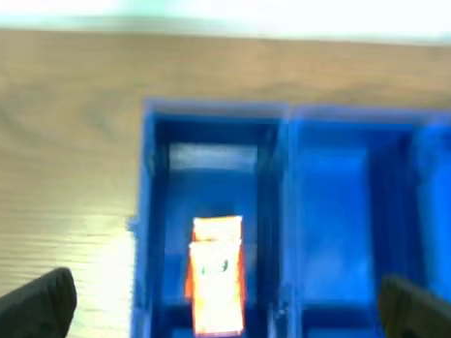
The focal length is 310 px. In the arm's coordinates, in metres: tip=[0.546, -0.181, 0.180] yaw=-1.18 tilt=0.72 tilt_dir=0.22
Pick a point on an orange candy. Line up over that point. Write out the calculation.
Orange candy: at (218, 276)
Where the gripper would land: (203, 268)
Error right in the picture ≈ 0.009 m
Error up in the picture ≈ -0.006 m
Picture right, in the arm's axes = (cos(yaw), sin(yaw)) = (cos(-1.18), sin(-1.18)) = (0.381, -0.925)
Picture up, in the arm's axes = (-sin(yaw), cos(yaw)) = (0.925, 0.381)
Move = error right × picture right + error up × picture up = 0.009 × (0.381, -0.925) + (-0.006) × (0.925, 0.381) = (-0.002, -0.011) m
New position = tip + move = (0.546, -0.181) + (-0.002, -0.011) = (0.544, -0.192) m
Distance to move = √((-0.002)² + (-0.011)²) = 0.011 m
Lined up before the move (within 0.02 m)? 0.011 < 0.02, so yes
